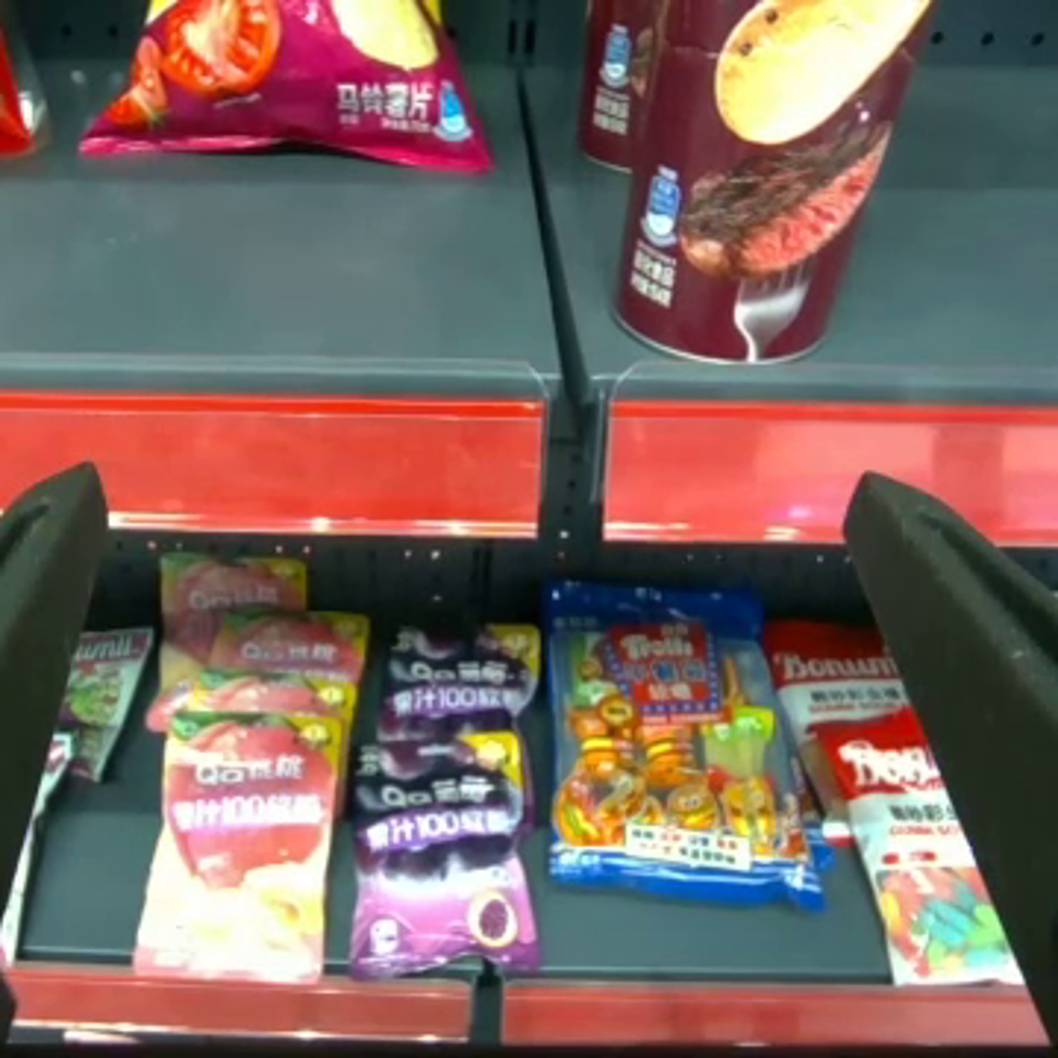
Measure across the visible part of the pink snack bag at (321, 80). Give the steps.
True size ≈ 13.1 cm
Endpoints: (131, 72), (462, 87)
Apparent size = sqrt((462 - 131)^2 + (87 - 72)^2) = 331 px
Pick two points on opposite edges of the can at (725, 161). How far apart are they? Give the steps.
True size ≈ 6.1 cm
Endpoints: (639, 144), (867, 190)
Apparent size = sqrt((867 - 639)^2 + (190 - 144)^2) = 233 px
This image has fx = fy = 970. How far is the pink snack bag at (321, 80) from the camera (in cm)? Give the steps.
Distance = focal length * true size / apparent size = 970 * 13.1 / 331 = 38.4 cm
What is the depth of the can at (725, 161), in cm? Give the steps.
Distance = focal length * true size / apparent size = 970 * 6.1 / 233 = 25.4 cm
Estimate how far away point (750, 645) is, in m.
0.673
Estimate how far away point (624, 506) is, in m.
0.280
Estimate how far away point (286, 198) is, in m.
0.369
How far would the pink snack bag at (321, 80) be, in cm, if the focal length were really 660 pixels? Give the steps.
Distance = focal length * true size / apparent size = 660 * 13.1 / 331 = 26.1 cm
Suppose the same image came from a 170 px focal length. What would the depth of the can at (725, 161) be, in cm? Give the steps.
Distance = focal length * true size / apparent size = 170 * 6.1 / 233 = 4.5 cm
